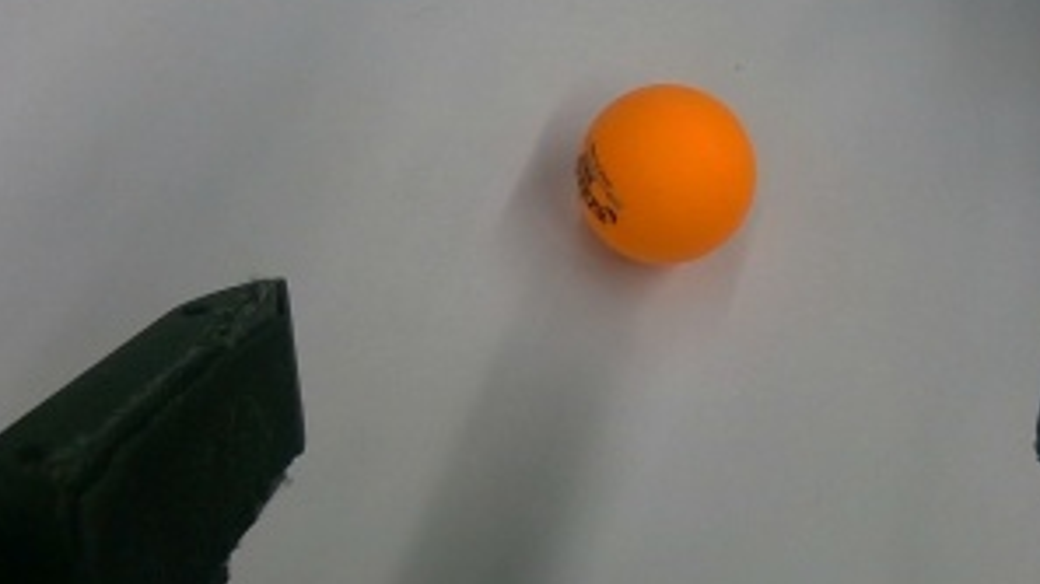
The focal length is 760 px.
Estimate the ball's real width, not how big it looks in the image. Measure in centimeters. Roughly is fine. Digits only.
4
